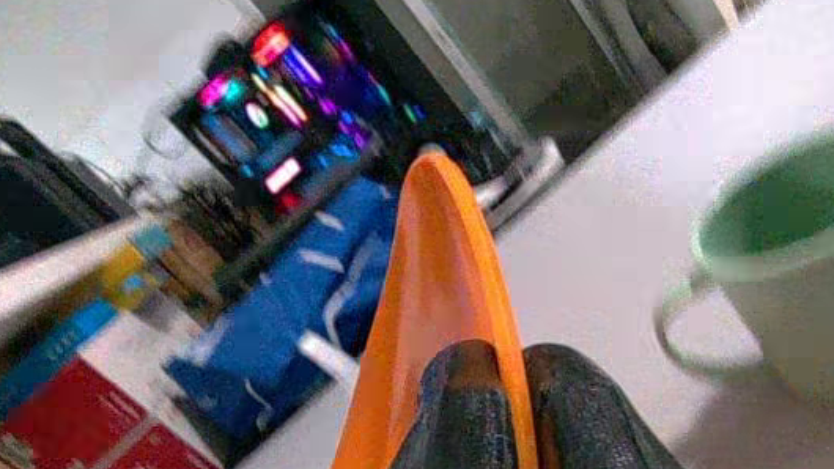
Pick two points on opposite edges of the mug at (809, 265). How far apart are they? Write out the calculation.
Real size: about 10.8 cm
Endpoints: (809, 137), (809, 397)
Size in the image = 397 - 137 = 260 px
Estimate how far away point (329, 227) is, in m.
0.787
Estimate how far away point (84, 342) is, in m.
0.729
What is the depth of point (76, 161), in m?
1.062
